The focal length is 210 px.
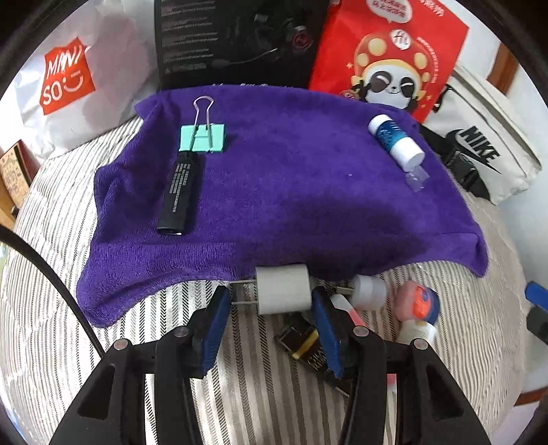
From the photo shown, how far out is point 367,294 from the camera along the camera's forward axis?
0.12m

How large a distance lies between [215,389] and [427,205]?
0.26m

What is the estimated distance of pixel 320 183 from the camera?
17.5 cm

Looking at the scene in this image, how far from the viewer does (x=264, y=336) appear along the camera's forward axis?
0.389ft

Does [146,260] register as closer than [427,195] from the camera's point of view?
Yes

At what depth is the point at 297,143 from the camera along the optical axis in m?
0.20

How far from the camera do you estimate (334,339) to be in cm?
7.4

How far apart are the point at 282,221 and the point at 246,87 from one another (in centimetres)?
17.0

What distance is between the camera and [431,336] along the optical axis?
98 millimetres

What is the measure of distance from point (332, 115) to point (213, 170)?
0.556 feet

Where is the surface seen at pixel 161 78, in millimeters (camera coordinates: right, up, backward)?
(-144, 210, -190)

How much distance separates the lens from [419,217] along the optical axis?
6.92 inches

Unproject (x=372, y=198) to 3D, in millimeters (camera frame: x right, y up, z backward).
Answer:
(94, 36, -176)

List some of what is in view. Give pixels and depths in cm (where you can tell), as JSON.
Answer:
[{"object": "teal binder clip", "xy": [203, 138], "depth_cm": 17.0}, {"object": "small white jar", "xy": [368, 291], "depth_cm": 11.6}, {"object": "black headset box", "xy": [236, 41]}, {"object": "black tube", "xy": [180, 195], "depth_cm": 13.9}, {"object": "blue-and-white bottle", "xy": [394, 141], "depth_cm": 19.6}, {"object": "white Miniso bag", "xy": [69, 82]}]

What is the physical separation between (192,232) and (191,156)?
0.07m

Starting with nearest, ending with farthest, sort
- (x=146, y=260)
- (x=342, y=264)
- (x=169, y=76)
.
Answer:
(x=146, y=260) → (x=342, y=264) → (x=169, y=76)

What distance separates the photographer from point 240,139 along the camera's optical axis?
0.19 metres

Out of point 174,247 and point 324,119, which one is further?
point 324,119
